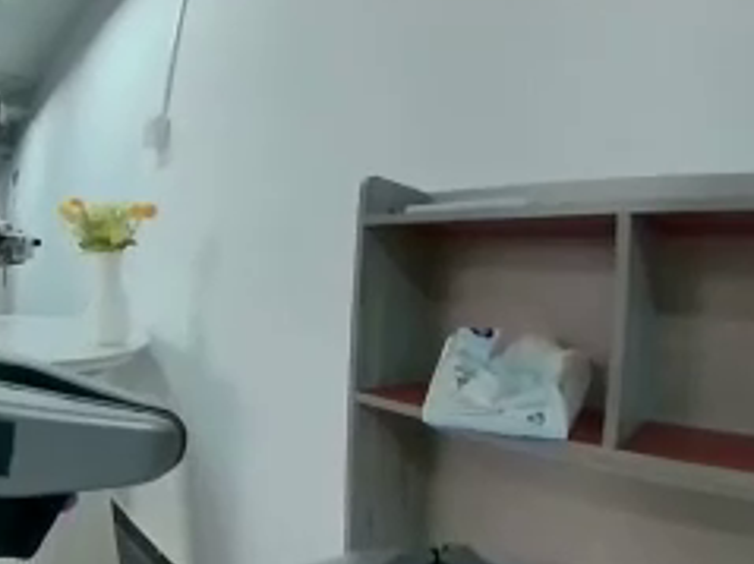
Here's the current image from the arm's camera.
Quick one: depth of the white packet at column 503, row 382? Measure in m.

Maybe 0.454 meters.

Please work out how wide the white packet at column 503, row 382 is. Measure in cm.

About 14.3 centimeters.

